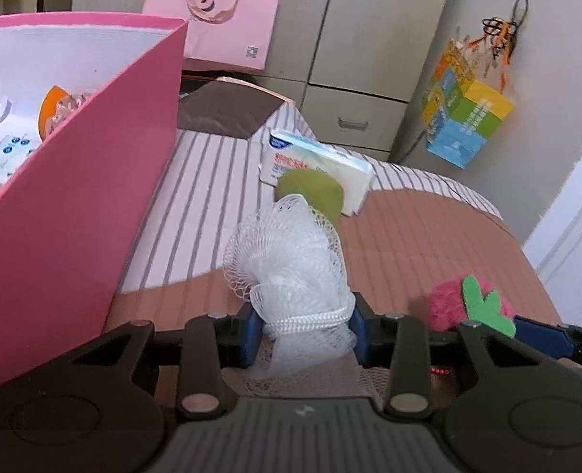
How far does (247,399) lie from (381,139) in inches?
46.97

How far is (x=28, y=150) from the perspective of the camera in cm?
20.8

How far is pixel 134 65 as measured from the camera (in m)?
0.140

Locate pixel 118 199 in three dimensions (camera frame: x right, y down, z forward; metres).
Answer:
(-0.087, -0.018, 0.164)

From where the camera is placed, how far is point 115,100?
0.425ft

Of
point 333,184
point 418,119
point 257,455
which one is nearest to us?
point 257,455

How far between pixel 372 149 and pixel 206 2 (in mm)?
737

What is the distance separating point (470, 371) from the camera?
0.073 meters

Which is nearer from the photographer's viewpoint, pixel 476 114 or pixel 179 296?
pixel 179 296

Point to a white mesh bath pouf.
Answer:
(293,261)

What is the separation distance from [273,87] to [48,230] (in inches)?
38.30

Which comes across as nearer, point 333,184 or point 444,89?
point 333,184

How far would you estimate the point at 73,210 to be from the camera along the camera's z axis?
0.361 ft

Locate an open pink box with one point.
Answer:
[59, 233]

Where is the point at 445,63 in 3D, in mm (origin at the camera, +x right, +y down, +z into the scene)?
(371, -413, 725)

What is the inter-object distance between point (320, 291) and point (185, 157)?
8.17 inches

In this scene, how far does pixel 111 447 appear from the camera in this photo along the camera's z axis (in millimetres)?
45

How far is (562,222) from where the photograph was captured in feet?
1.751

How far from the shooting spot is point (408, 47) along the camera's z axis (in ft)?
3.027
